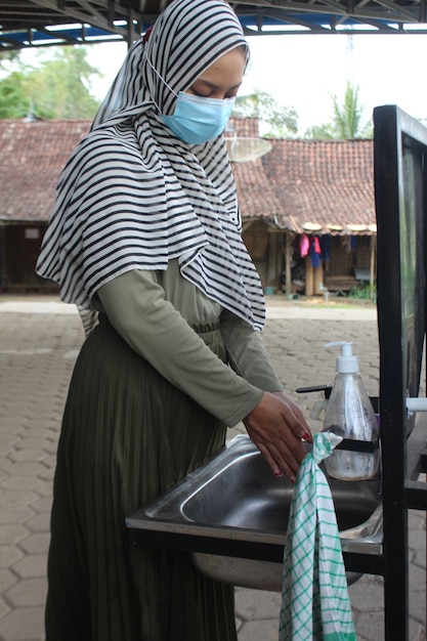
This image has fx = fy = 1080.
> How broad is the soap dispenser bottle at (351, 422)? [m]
~0.087 m
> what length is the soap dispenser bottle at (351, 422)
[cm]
~23.1 cm
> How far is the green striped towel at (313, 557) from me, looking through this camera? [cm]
~163.8 cm
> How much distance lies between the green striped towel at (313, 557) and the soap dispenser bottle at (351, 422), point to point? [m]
~0.251 m
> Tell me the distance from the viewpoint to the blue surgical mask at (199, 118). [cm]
~195.4 cm
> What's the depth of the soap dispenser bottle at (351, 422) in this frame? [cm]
~178.2 cm
